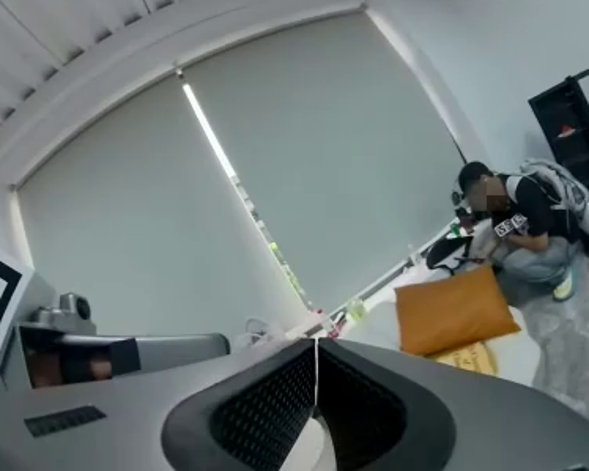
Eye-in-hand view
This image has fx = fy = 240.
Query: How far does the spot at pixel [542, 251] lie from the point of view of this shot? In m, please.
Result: 0.831
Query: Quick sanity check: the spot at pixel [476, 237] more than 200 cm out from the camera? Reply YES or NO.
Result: NO
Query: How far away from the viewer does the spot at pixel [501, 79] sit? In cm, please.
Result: 145.3
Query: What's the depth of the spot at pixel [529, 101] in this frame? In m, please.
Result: 1.076
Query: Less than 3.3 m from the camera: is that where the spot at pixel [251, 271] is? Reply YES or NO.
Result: YES
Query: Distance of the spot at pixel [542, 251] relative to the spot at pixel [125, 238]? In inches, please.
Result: 94.1
